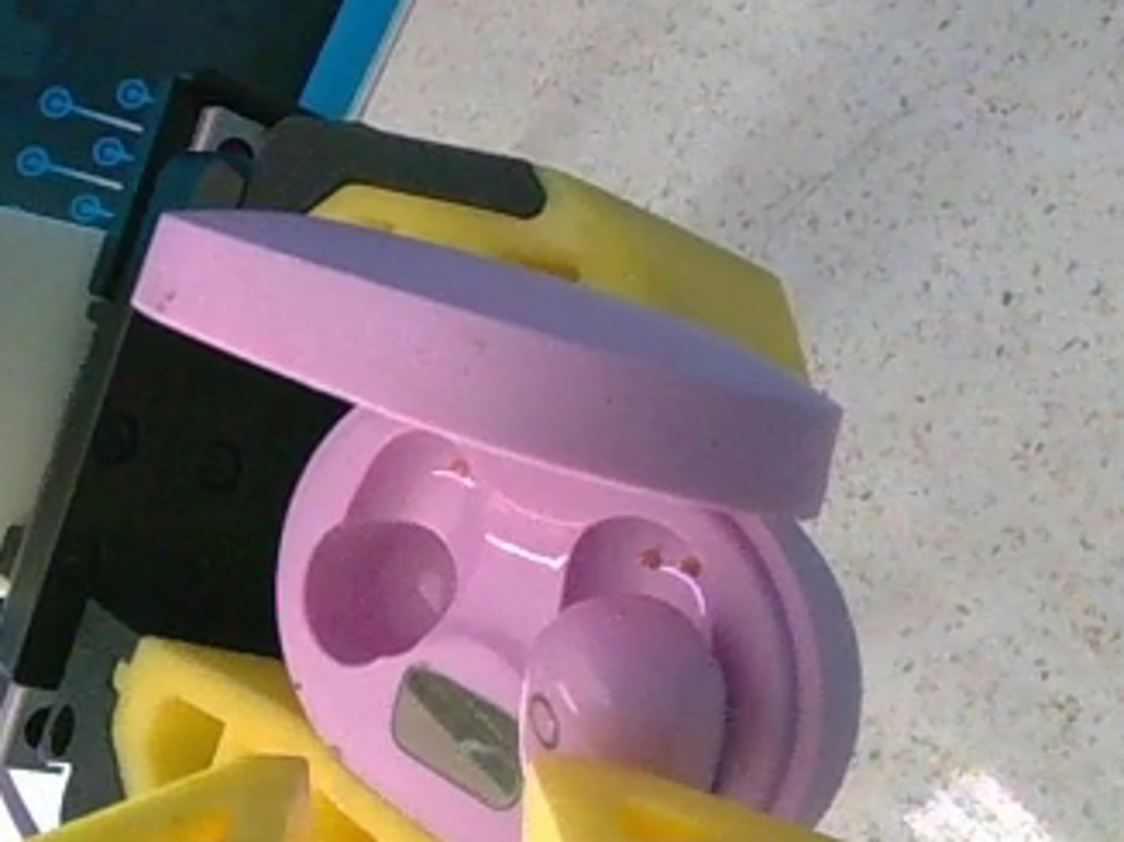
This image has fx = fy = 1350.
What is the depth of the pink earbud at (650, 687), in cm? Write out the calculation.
Physical size: about 1.6 cm
Opposite edges: (527, 663), (726, 702)
Apparent size = sqrt((726 - 527)^2 + (702 - 663)^2) = 203 px
Distance = focal length * physical size / apparent size = 1350 * 1.6 / 203 = 10.6 cm
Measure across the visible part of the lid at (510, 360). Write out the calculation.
Physical size: about 5.2 cm
Opposite edges: (150, 252), (828, 456)
Apparent size = sqrt((828 - 150)^2 + (456 - 252)^2) = 708 px
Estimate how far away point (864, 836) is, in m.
0.401
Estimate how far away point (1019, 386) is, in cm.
39.1
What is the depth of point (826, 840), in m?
0.075
